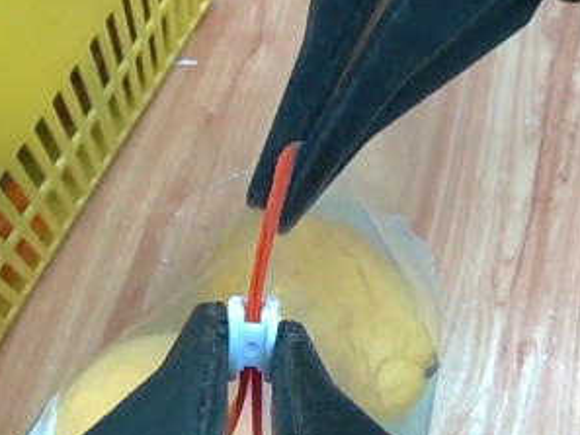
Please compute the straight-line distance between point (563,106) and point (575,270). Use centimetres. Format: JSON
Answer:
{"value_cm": 10.2}
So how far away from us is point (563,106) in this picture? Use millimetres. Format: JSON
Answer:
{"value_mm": 455}
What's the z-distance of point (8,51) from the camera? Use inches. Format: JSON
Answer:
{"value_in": 11.5}
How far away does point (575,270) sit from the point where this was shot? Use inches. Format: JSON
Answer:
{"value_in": 16.3}
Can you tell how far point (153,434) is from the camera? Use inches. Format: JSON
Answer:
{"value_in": 3.3}
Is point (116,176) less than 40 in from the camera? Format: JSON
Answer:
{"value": true}
